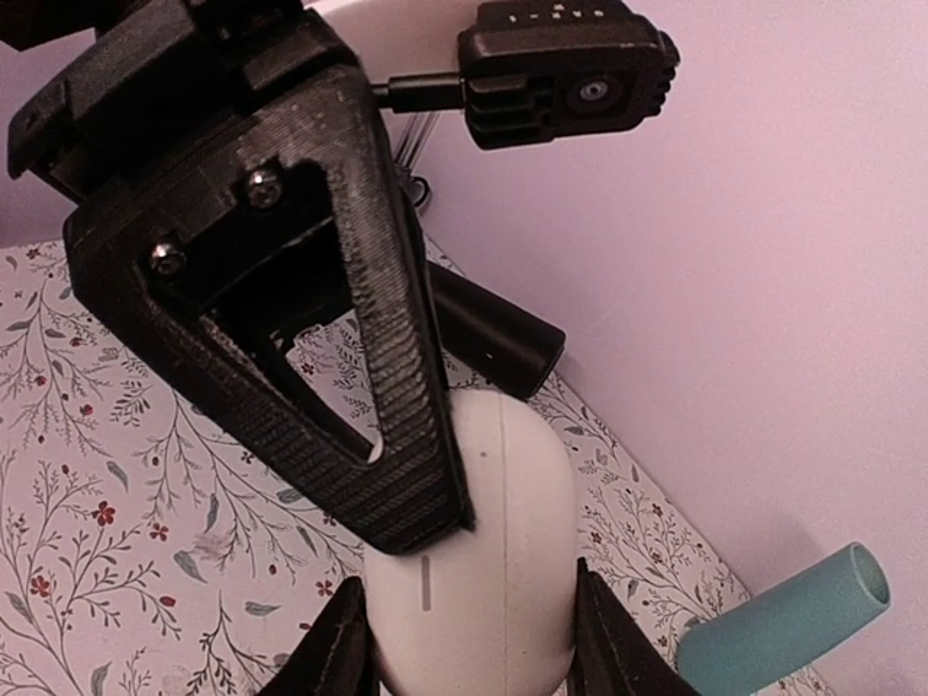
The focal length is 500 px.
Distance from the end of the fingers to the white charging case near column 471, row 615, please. About 2.3 centimeters straight-line.
